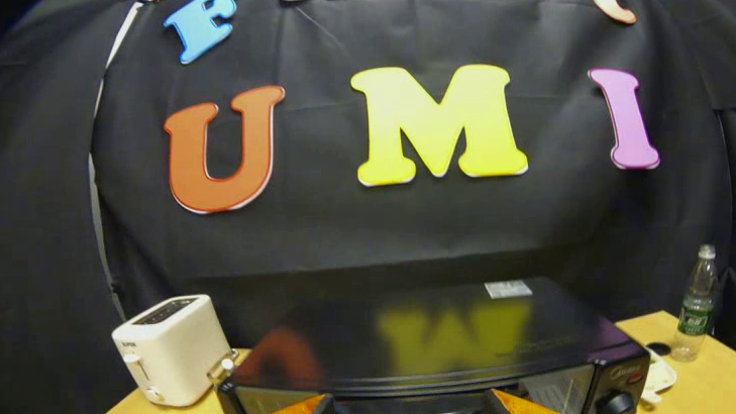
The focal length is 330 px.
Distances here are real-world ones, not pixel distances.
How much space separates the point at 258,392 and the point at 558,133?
655 millimetres

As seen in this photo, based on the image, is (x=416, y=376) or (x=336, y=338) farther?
(x=336, y=338)

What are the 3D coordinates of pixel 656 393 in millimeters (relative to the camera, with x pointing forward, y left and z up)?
(216, -370, -255)

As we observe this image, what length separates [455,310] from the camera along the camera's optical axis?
0.273 m

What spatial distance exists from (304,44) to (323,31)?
0.053 m

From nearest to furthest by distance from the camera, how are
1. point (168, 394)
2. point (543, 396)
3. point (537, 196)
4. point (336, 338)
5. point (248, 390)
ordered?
point (543, 396) → point (248, 390) → point (336, 338) → point (168, 394) → point (537, 196)

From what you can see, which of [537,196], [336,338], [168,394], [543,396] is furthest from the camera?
[537,196]

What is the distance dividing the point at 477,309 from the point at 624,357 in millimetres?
148

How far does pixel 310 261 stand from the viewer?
1.846 feet

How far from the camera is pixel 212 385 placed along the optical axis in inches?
16.29

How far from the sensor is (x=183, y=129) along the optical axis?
0.610 metres

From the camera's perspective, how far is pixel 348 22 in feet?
1.978

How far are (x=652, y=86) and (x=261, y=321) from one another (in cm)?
109.0

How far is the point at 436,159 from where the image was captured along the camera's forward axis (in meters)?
0.561

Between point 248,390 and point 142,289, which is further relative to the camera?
point 142,289

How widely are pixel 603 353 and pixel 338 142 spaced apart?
1.764 feet

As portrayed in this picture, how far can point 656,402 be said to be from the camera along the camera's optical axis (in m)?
0.194

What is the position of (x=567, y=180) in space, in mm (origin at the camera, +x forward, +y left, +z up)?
(526, -372, 73)

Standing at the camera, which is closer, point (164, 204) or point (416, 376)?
point (416, 376)

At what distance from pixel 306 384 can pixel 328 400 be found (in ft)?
0.196

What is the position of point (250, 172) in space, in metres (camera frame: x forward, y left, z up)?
(0.592, 0.225, 0.082)

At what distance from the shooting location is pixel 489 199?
0.542 meters

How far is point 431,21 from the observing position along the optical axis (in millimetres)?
599
